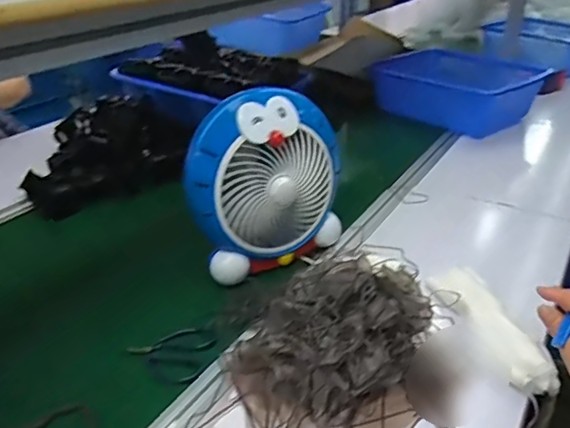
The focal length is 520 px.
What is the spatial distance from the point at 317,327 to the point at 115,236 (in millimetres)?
496

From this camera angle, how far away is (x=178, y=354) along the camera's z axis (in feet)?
2.053

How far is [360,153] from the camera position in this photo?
161.7 centimetres

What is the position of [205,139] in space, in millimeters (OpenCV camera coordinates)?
(-98, -92, 694)

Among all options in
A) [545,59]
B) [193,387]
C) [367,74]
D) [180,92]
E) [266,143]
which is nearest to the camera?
[193,387]

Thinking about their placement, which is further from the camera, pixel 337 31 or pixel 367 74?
pixel 337 31

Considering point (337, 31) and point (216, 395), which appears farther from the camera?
point (337, 31)

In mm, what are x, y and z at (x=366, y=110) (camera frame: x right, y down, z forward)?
(233, -289, 1503)

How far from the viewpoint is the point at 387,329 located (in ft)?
1.957

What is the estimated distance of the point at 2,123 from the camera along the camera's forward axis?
3.883 feet

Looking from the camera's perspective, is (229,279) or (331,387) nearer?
(331,387)

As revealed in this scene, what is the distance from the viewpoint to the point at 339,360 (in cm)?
55.2

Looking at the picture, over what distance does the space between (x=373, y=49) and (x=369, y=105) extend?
328 mm

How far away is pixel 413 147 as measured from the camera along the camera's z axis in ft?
5.033

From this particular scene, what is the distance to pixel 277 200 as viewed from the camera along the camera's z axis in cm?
71.4

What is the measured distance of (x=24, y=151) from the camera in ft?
3.708

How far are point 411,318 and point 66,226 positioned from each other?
62.2cm

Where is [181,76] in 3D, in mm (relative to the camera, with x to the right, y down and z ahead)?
(-211, -282, 1163)

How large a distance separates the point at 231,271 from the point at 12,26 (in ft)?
1.197

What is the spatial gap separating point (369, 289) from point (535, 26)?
1529mm

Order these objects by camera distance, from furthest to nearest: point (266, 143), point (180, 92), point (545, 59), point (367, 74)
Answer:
point (545, 59) > point (367, 74) > point (180, 92) > point (266, 143)

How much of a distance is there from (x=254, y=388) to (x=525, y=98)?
1041mm

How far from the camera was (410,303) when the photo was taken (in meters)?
0.631
